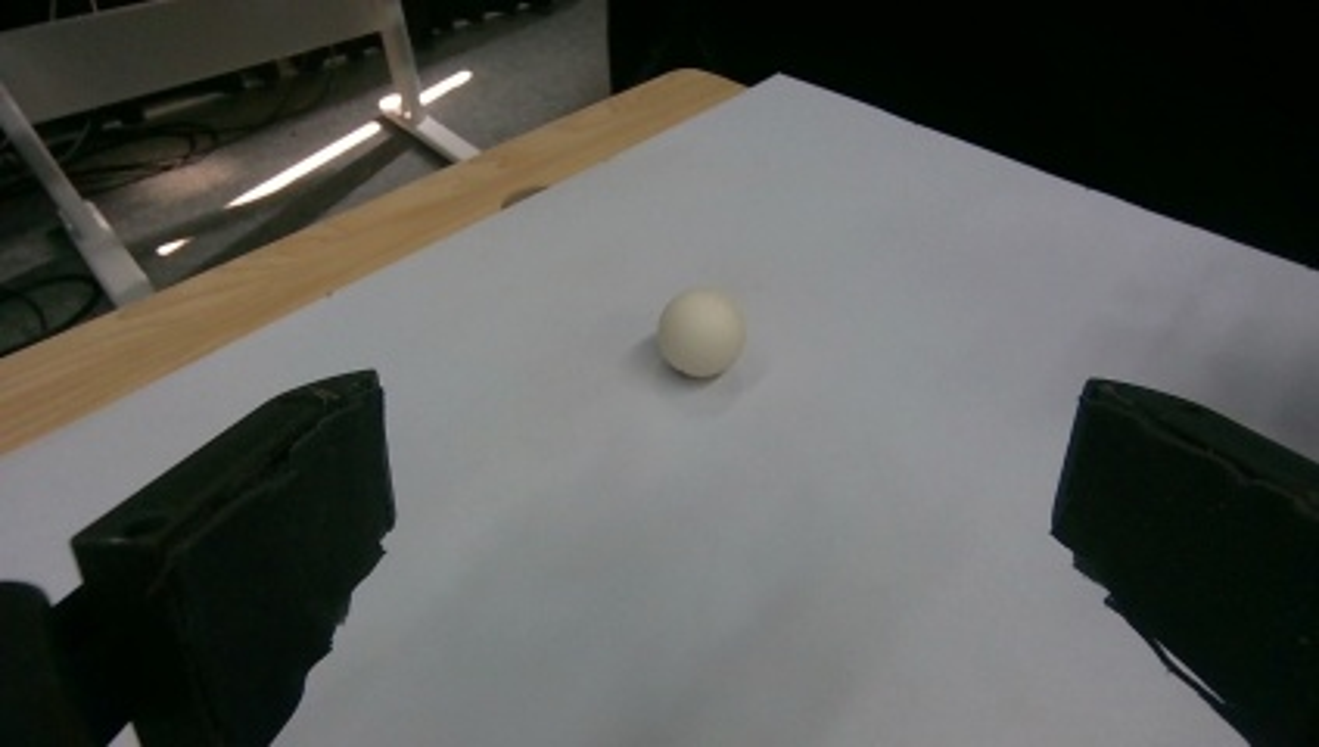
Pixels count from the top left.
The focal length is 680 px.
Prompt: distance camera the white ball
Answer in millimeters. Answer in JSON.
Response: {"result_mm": 296}

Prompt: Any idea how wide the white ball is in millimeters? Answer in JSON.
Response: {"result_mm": 39}

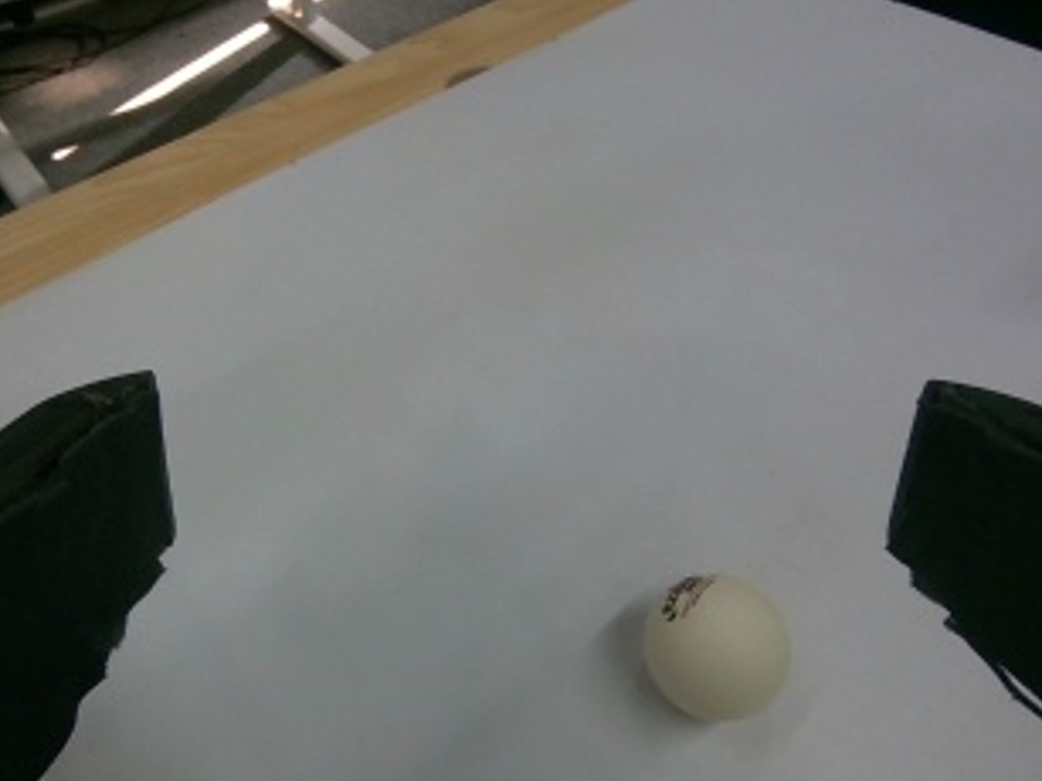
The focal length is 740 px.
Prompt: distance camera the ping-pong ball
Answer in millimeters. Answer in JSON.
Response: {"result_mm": 197}

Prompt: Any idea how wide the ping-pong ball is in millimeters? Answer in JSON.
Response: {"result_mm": 38}

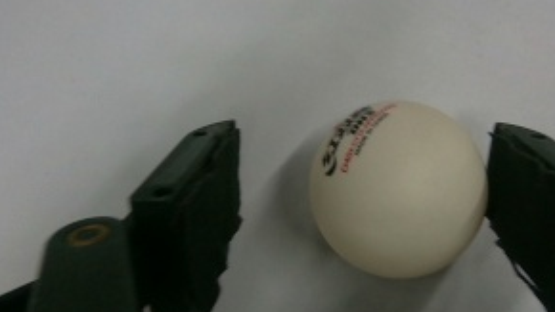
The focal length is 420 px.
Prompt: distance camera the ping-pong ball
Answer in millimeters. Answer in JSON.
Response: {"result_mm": 81}

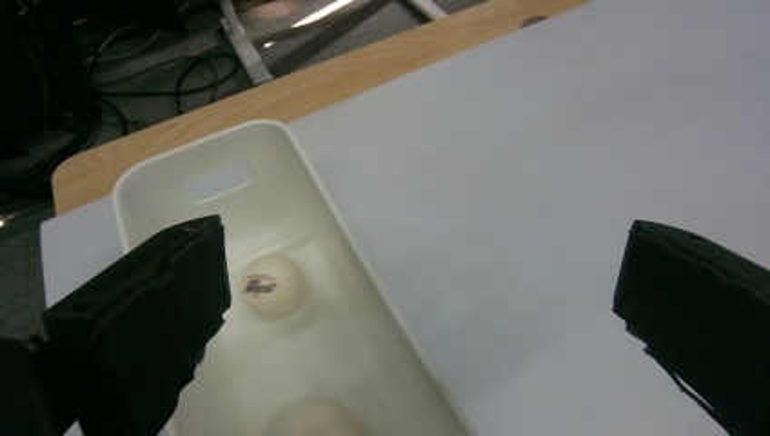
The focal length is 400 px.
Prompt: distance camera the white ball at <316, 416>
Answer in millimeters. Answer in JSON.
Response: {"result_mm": 225}

